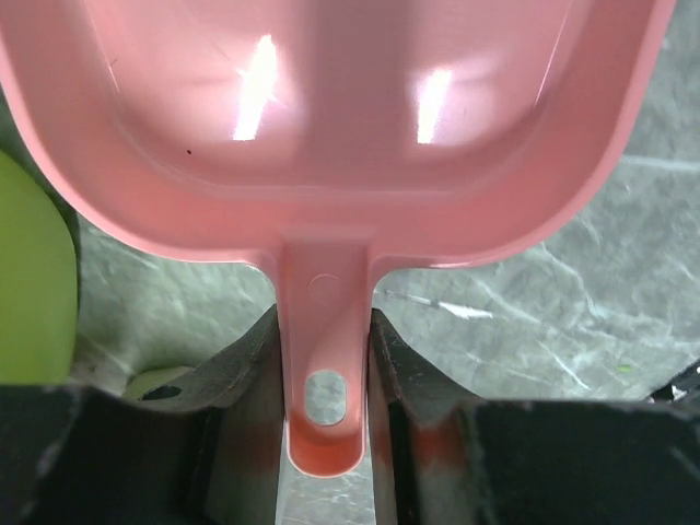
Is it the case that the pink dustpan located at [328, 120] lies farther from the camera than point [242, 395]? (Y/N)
Y.
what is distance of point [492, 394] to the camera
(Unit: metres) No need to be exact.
I'd say 0.23 m.
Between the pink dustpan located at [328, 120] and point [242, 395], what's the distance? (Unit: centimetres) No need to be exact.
Close to 8 cm.
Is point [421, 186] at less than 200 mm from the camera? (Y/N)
Y.
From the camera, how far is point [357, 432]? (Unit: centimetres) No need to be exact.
Estimated at 13 cm.
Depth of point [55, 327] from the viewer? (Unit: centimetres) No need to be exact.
Looks like 14 cm.
